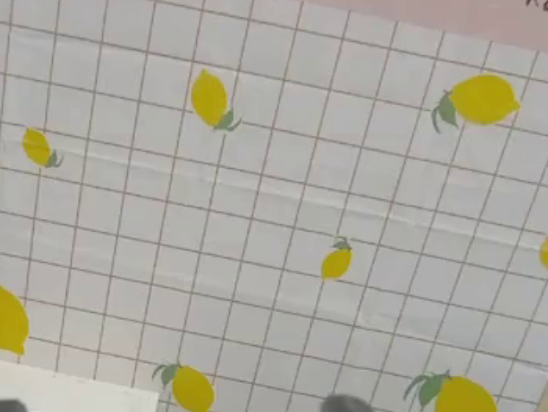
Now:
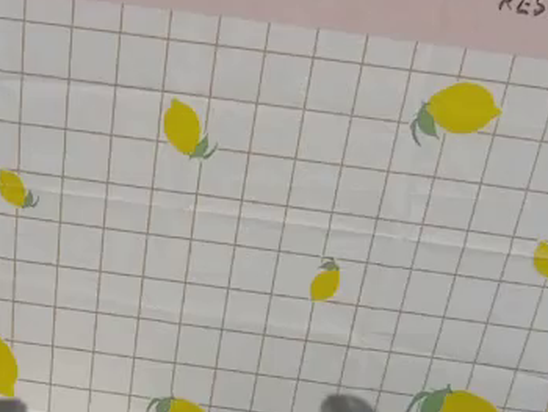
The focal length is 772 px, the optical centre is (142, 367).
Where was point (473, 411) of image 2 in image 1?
[469, 397]
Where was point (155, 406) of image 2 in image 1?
[161, 372]
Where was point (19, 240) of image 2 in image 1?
[40, 199]
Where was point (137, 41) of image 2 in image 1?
[171, 10]
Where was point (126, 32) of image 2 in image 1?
[161, 0]
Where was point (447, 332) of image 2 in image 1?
[450, 319]
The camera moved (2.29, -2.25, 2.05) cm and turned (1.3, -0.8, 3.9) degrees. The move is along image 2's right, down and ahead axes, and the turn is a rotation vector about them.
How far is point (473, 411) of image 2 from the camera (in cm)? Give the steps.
Match in image 1: (469, 397)
Lens distortion: small
Without the rotation = (469, 397) rotated by (-1.3, 0.8, -3.9) degrees = (484, 392)
Parallax in y = 392 - 411 = -19 px
Pixels from centre = 392 - 367 = 25 px
Depth = (focal length · move down - pixels from centre · move ahead) / parallax = (772 · (-2.25) - 25 · 2.05) / (-19) = (-1737 - 51.25) / (-19) = -1788.25 / (-19) = 94.1 cm
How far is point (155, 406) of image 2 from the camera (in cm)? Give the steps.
Match in image 1: (161, 372)
Lens distortion: small
Without the rotation = (161, 372) rotated by (-1.3, 0.8, -3.9) degrees = (173, 388)
Parallax in x = 173 - 155 = 18 px
Pixels from centre = 173 - 142 = 31 px
Depth = (focal length · move right - pixels from centre · move ahead) / parallax = (772 · 2.29 - 31 · 2.05) / 18 = (1767.88 - 63.55) / 18 = 1704.33 / 18 = 94.7 cm
